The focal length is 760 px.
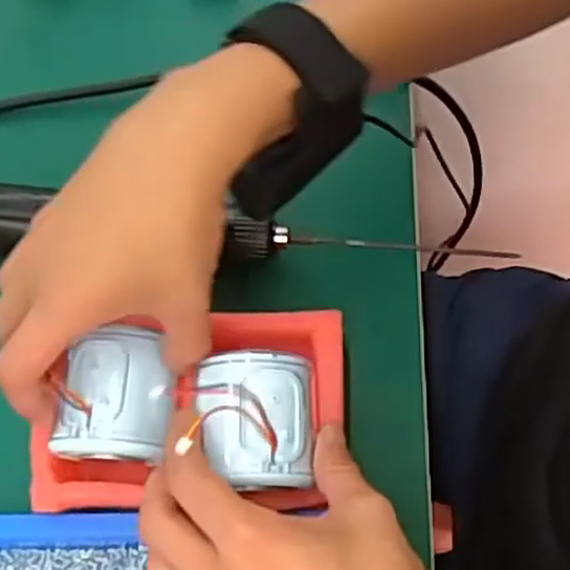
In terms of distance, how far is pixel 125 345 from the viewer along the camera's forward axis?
344 millimetres

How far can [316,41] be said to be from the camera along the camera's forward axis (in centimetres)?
29.4

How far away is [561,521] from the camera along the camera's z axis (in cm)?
40.4

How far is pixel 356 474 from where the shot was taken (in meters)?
0.314

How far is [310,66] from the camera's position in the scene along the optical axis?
29.2 centimetres

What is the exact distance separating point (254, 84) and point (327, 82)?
0.093ft

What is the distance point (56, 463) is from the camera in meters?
0.347

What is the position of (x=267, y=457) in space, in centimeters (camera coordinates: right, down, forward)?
(-0.7, 7.3, 31.5)

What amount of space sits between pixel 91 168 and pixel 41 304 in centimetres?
5.7

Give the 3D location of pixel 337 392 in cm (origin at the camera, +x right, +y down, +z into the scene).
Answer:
(2.5, 5.0, 34.8)

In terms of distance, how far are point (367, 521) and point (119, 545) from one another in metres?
0.140

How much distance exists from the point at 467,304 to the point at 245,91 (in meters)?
0.315

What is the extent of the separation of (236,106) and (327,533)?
0.164 metres

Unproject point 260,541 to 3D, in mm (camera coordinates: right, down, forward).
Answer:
(-9, 93, 270)

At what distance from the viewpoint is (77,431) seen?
32.8cm

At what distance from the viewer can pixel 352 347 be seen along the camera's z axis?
0.386 meters

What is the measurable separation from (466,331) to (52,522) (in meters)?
0.320

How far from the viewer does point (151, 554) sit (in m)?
0.296

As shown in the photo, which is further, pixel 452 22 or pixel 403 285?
pixel 403 285

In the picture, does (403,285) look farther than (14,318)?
Yes
